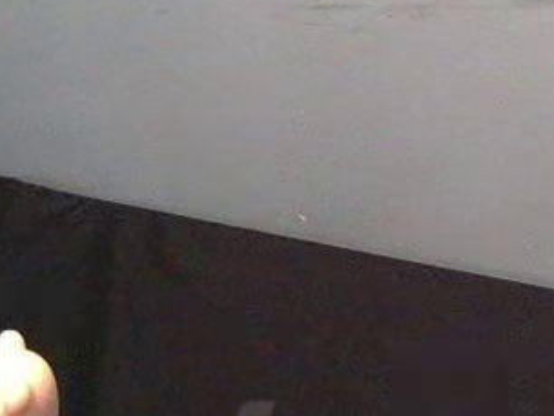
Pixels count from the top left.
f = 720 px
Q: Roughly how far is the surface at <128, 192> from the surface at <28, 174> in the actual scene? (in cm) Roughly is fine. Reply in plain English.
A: Around 9 cm, point to point.
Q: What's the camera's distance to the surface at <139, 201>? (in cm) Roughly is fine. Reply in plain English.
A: That's 53 cm.
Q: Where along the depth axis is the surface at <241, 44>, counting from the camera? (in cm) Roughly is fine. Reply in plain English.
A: Close to 43 cm.
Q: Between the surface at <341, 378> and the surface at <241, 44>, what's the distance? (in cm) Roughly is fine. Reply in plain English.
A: Straight line: 20 cm.
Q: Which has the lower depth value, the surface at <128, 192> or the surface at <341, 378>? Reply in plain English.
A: The surface at <341, 378> is closer.
